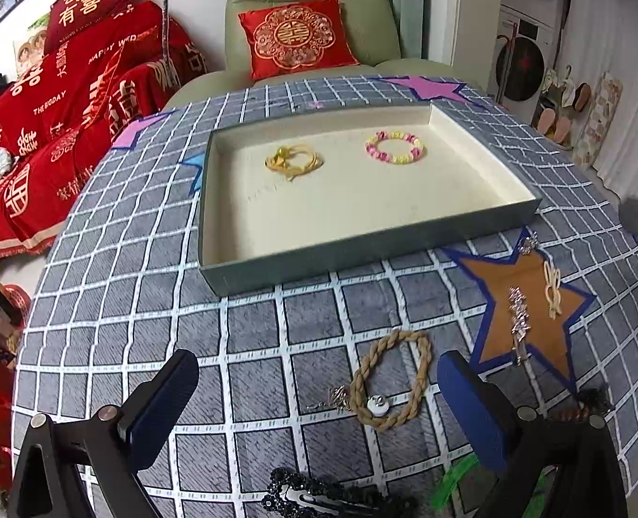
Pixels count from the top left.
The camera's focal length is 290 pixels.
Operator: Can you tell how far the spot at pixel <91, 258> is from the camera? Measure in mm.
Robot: 228 millimetres
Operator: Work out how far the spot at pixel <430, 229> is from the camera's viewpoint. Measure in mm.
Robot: 191 millimetres
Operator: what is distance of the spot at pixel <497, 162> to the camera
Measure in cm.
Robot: 25.0 centimetres
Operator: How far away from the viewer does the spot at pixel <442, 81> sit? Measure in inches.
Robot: 20.3 inches
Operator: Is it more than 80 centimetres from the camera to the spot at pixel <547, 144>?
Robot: No
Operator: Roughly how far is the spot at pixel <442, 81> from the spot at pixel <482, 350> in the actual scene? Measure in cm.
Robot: 60.9 centimetres
